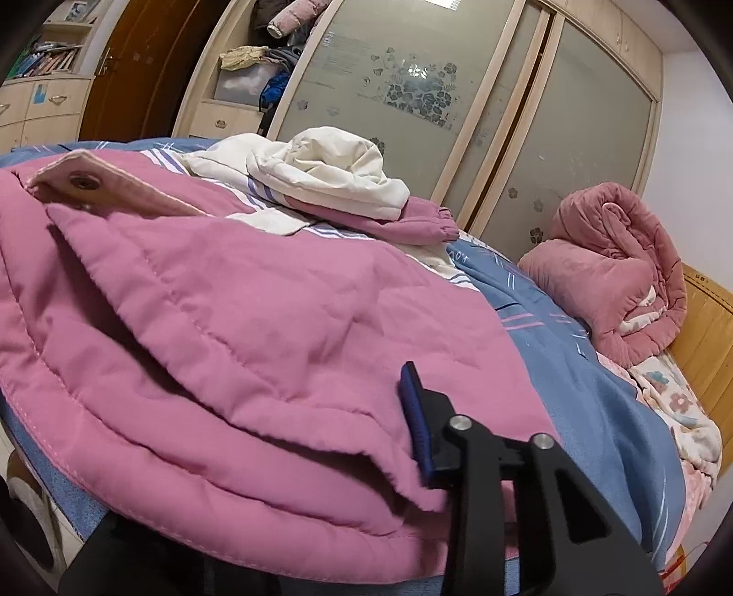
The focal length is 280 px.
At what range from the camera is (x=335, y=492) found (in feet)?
0.21

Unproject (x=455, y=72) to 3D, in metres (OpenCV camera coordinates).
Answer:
(0.391, -0.951, 0.854)

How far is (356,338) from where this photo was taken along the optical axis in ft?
0.41

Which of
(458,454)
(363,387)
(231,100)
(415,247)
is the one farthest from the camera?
(231,100)

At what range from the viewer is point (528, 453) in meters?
0.07

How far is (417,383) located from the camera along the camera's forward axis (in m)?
0.10

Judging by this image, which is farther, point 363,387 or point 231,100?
point 231,100

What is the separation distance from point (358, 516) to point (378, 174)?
461 millimetres

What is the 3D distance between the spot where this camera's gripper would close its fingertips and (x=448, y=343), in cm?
5.9

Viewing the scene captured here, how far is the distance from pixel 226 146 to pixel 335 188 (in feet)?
0.73

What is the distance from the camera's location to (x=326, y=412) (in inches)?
3.05

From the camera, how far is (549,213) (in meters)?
1.06

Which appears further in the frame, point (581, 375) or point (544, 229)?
point (544, 229)

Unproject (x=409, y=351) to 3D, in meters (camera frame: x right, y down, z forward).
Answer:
(0.024, 0.027, 0.140)

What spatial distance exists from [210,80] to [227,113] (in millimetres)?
271

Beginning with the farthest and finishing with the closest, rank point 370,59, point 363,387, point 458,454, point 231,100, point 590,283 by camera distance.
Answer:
point 231,100, point 370,59, point 590,283, point 363,387, point 458,454

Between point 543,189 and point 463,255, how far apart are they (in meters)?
0.86

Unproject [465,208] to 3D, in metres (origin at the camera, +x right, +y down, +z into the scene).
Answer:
(0.452, -0.393, 1.133)

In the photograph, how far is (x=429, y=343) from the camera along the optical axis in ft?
0.50

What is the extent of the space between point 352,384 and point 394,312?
72 millimetres

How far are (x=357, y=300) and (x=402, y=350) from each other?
0.03 metres

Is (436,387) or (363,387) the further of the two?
(436,387)

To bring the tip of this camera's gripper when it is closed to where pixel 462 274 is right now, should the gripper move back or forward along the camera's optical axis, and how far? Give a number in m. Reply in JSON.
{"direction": "forward", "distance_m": 0.211}

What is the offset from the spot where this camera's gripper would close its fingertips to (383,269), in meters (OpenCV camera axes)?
(0.014, -0.057, 0.069)

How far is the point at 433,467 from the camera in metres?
0.06

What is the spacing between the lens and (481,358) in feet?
0.52

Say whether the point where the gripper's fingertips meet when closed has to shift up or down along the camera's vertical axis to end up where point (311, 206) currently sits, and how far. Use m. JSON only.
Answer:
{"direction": "up", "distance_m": 0.148}
